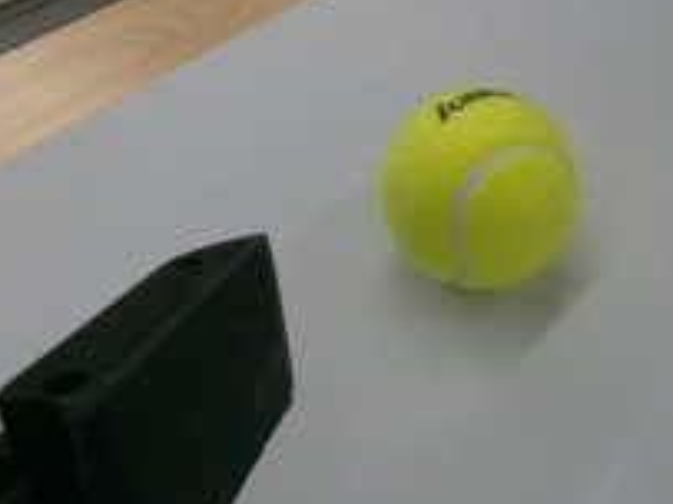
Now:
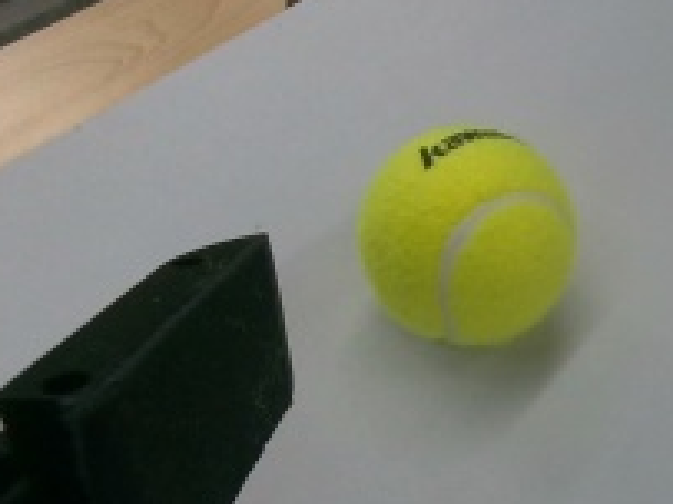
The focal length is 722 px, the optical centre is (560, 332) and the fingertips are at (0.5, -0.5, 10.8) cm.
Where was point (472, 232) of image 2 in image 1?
[483, 178]
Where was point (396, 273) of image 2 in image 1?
[414, 216]
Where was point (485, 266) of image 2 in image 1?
[495, 209]
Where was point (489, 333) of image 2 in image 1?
[497, 276]
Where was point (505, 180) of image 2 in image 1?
[513, 132]
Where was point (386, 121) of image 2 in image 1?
[405, 92]
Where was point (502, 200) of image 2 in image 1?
[510, 150]
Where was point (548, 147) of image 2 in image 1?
[553, 110]
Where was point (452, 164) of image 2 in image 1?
[465, 117]
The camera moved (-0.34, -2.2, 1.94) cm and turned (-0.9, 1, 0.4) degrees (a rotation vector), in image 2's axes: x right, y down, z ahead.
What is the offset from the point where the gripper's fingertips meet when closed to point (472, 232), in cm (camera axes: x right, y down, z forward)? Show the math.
In image 1: (483, 178)
Lens distortion: small
Without the rotation = (483, 178) rotated by (0.9, -1, -0.4) degrees = (469, 166)
Parallax in y = 166 - 232 = -66 px
Pixels from centre = 166 - 332 = -166 px
Depth = (focal length * move down - pixels from centre * move ahead) / parallax = (722 * (-2.2) - (-166) * 1.94) / (-66) = (-1588.4 - (-322.04)) / (-66) = -1266.36 / (-66) = 19.2 cm
Right of the camera = (x - centre x) * depth / focal length = (472 - 560) * 19.2 / 722 = -2.3 cm
Down from the camera = (y - centre y) * depth / focal length = (232 - 332) * 19.2 / 722 = -2.7 cm
From the fingertips = (right, down, depth) - fingertips = (-2.3, -2.7, 19.2) - (0.5, -0.5, 10.8) = (-2.8, -2.2, 8.4) cm
Would closing now pinch that exact spot? no
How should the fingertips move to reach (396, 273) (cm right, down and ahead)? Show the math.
In image 1: (414, 216)
Lens distortion: small
Without the rotation = (414, 216) rotated by (0.9, -1, -0.4) degrees = (400, 205)
Parallax in y = 205 - 273 = -68 px
Pixels from centre = 205 - 332 = -127 px
Depth = (focal length * move down - pixels from centre * move ahead) / parallax = (722 * (-2.2) - (-127) * 1.94) / (-68) = (-1588.4 - (-246.38)) / (-68) = -1342.02 / (-68) = 19.7 cm
Right of the camera = (x - centre x) * depth / focal length = (396 - 560) * 19.7 / 722 = -4.5 cm
Down from the camera = (y - centre y) * depth / focal length = (273 - 332) * 19.7 / 722 = -1.6 cm
From the fingertips = (right, down, depth) - fingertips = (-4.5, -1.6, 19.7) - (0.5, -0.5, 10.8) = (-5.0, -1.1, 8.9) cm
Would closing now pinch that exact spot? no
